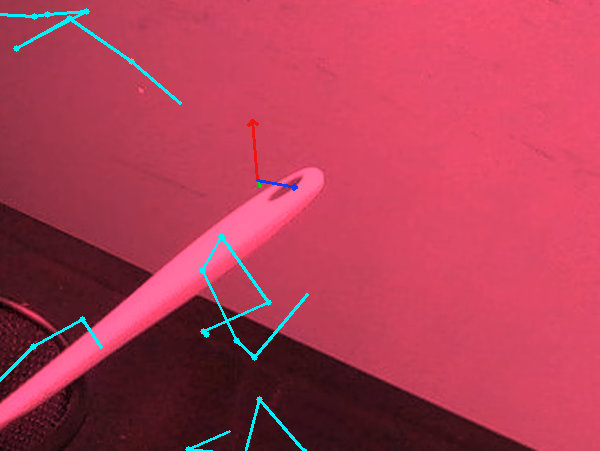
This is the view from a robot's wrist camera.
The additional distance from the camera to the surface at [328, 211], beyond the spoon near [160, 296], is 56.4 cm.
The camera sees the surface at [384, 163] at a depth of 71.4 cm.
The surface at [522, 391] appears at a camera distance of 77.3 cm.
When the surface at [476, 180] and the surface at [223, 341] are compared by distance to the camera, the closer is the surface at [223, 341].
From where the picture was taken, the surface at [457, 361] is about 77.5 cm away.
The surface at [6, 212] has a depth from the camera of 43.7 cm.
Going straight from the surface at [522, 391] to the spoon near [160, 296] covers 68.9 cm.
